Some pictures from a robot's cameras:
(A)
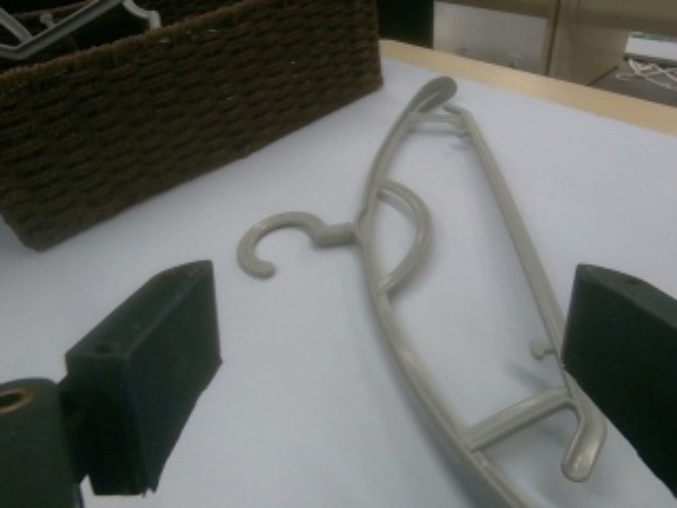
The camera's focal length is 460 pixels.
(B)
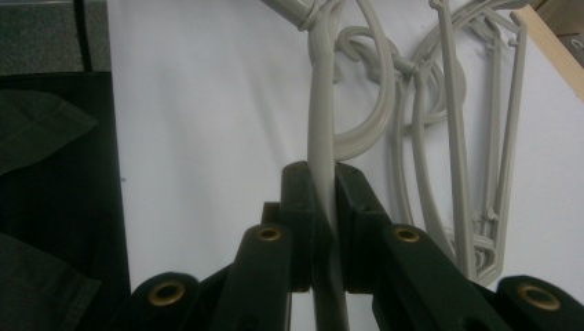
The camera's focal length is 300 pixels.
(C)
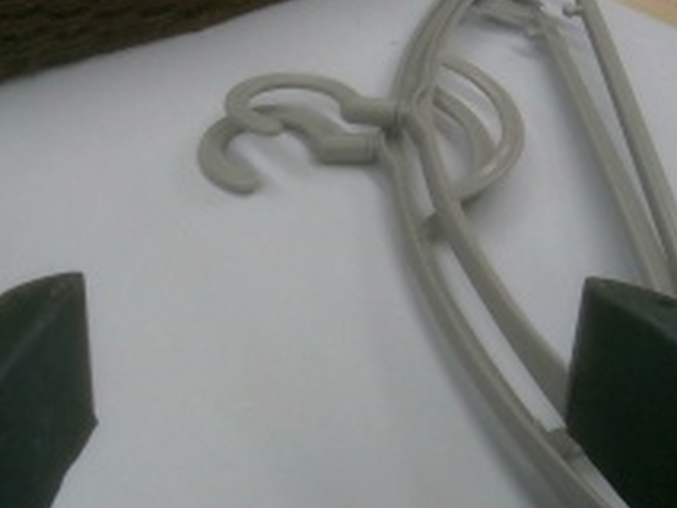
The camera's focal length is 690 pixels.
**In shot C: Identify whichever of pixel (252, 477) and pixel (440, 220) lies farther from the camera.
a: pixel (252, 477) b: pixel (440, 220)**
b

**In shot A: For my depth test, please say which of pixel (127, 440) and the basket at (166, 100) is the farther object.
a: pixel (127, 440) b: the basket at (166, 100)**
b

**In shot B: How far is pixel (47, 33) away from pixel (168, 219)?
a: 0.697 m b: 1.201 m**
b

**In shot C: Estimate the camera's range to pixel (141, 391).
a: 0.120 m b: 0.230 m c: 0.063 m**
b

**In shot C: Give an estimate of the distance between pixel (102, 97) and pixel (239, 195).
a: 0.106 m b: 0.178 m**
a

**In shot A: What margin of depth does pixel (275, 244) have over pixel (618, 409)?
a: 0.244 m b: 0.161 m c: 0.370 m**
a

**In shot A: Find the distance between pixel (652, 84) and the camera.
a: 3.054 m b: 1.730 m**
b

